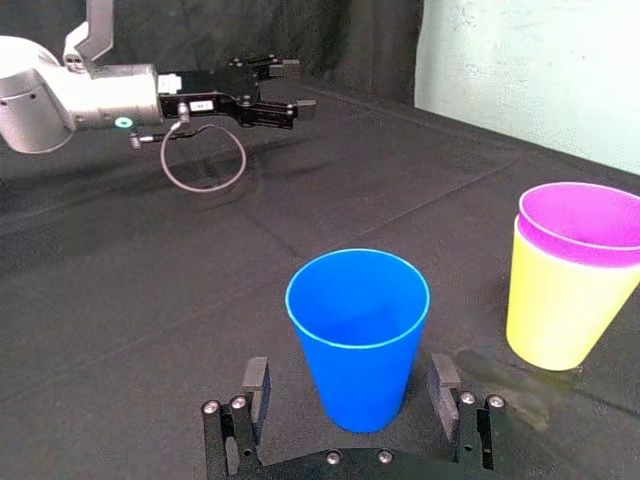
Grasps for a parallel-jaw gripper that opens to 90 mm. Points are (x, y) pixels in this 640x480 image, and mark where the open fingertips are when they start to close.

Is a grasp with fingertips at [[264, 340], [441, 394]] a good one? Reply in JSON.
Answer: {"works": true}

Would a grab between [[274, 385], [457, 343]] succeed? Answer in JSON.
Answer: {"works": true}

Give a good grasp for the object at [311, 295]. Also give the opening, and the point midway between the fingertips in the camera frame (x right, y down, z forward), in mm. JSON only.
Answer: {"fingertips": [[272, 337], [447, 334]], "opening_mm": 85, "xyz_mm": [17, 44, 193]}

